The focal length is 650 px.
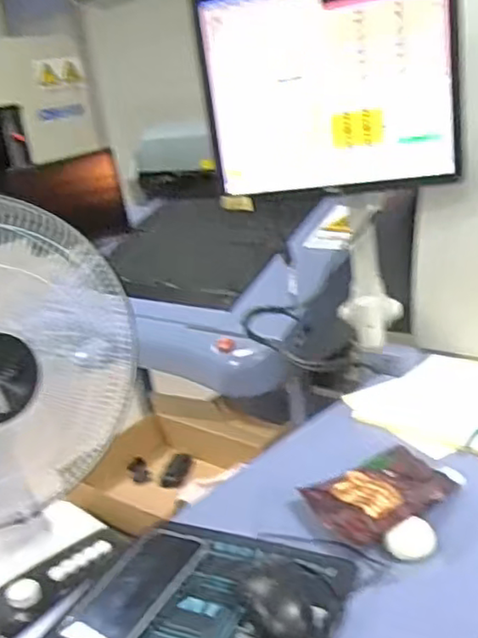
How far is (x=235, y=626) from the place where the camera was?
57.8 cm

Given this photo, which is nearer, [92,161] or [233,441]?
[233,441]

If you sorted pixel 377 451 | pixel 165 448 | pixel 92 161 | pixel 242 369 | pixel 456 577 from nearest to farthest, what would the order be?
1. pixel 456 577
2. pixel 377 451
3. pixel 165 448
4. pixel 242 369
5. pixel 92 161

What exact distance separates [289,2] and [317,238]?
955 millimetres

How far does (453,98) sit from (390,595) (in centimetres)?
63.0

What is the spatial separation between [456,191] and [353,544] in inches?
23.29

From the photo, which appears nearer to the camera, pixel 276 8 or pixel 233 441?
pixel 276 8

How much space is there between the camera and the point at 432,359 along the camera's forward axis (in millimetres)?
1022

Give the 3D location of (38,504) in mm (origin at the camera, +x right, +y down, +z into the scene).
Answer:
(-323, 299, 1038)

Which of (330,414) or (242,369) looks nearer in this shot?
(330,414)

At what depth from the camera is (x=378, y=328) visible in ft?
3.459

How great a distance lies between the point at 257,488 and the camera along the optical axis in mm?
772

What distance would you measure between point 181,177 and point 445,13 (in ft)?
4.853

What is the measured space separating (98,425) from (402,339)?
1.712 feet

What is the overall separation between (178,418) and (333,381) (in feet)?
1.428

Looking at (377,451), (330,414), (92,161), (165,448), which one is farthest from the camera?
(92,161)

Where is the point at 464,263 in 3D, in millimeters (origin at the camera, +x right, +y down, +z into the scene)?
(356, -86, 1036)

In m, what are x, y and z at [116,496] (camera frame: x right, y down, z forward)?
(-0.252, 0.366, 1.328)

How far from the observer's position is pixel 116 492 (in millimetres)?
1331

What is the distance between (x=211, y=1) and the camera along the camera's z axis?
0.961 meters

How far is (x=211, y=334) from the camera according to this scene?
68.45 inches

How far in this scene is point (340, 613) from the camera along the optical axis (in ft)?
1.868

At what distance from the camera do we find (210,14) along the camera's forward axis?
96.7 cm
